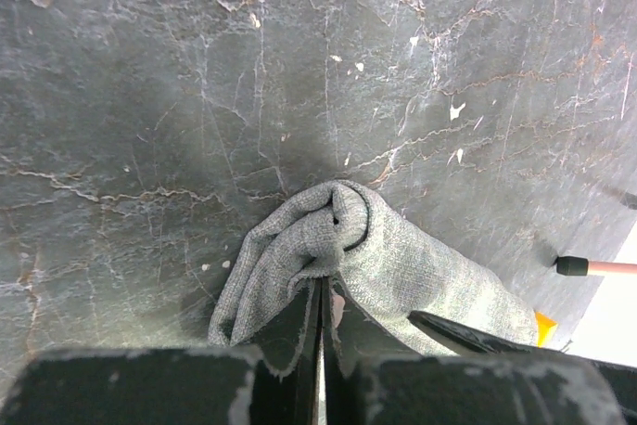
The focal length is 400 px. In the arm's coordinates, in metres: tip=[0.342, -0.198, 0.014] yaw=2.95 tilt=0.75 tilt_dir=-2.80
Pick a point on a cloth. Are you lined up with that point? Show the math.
Cloth: at (334, 232)
Where the gripper would land if it went straight down: (305, 262)
Error right in the picture ≈ 0.001 m
Error up in the picture ≈ 0.022 m
Picture right, in the arm's axes = (cos(yaw), sin(yaw)) = (cos(2.95), sin(2.95)) = (-0.982, 0.190)
Picture up, in the arm's axes = (-sin(yaw), cos(yaw)) = (-0.190, -0.982)
Move = error right × picture right + error up × picture up = 0.001 × (-0.982, 0.190) + 0.022 × (-0.190, -0.982) = (-0.005, -0.021) m
New position = tip + move = (0.342, -0.198) + (-0.005, -0.021) = (0.337, -0.219) m
Distance to move = √((-0.005)² + (-0.021)²) = 0.022 m
Lined up (within 0.02 m)? 0.022 ≥ 0.02, so no
